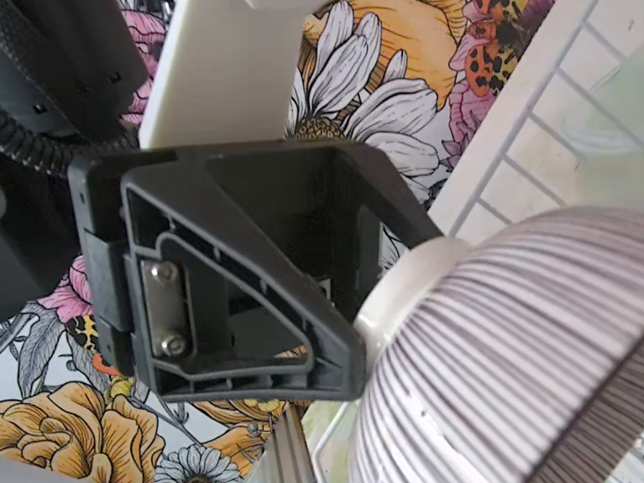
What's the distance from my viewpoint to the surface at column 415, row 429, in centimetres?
approximately 8.8 cm
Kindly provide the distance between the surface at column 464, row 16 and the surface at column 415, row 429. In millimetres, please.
approximately 715 mm
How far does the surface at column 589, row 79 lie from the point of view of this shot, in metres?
approximately 0.516 m
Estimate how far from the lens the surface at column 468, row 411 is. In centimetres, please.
approximately 8.2 cm
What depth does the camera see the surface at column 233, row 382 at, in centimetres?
approximately 15.9 cm
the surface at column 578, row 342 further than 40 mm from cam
yes
